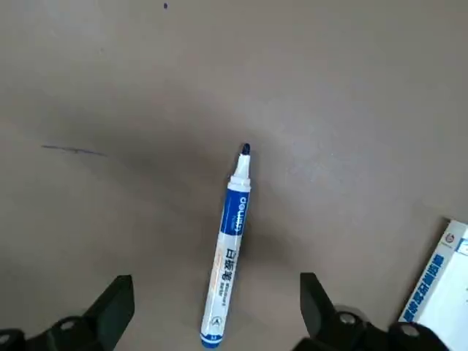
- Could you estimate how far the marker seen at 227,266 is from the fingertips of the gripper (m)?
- 0.027 meters
